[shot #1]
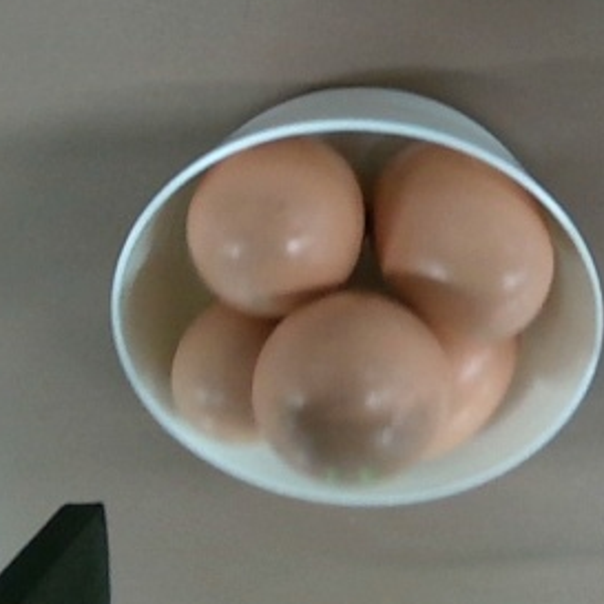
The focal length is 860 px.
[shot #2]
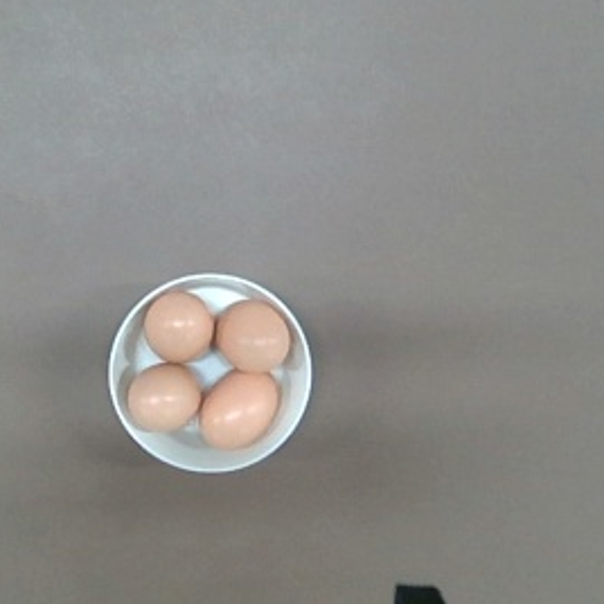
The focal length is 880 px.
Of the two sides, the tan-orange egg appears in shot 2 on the left.
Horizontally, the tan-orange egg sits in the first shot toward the right.
